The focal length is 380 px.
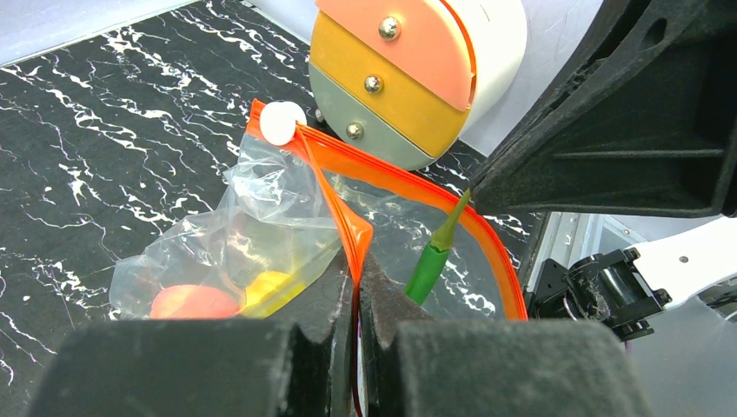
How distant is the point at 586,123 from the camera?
0.406 ft

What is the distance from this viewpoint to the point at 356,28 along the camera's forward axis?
1.348ft

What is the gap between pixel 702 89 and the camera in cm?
11.4

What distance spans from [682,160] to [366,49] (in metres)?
0.36

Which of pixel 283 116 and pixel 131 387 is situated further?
pixel 283 116

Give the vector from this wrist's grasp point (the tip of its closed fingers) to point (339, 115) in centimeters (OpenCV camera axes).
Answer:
(-2.9, -15.1, 36.7)

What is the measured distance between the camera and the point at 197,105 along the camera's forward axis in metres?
0.53

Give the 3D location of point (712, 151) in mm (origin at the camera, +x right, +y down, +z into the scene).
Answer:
(110, -19, 116)

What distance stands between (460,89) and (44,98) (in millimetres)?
504

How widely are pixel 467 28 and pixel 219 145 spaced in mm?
335

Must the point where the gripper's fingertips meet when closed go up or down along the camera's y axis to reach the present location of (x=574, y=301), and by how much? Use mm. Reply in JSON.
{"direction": "down", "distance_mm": 80}

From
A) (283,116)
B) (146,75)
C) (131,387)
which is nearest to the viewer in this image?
(131,387)

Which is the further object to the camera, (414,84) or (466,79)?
(414,84)

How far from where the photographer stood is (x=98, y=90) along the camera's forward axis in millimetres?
495

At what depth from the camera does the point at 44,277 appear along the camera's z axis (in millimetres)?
351

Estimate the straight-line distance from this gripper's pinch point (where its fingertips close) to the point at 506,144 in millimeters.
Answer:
78

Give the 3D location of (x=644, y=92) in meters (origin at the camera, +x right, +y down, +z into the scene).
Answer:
(0.088, -0.037, 0.115)

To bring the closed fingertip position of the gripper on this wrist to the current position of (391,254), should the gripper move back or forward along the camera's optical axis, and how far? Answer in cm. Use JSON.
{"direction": "forward", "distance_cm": 31.3}

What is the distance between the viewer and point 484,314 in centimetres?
46.5

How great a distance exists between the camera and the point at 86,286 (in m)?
0.36

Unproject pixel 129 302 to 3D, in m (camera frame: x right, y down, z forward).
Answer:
(-0.211, 0.083, 0.339)

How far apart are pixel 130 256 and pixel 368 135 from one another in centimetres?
30.9

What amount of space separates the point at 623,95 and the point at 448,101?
289 millimetres

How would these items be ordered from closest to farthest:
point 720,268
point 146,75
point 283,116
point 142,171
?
1. point 283,116
2. point 720,268
3. point 142,171
4. point 146,75

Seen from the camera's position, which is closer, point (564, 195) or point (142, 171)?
point (564, 195)

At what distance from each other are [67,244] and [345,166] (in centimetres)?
37.0

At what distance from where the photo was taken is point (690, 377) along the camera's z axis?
0.50 meters
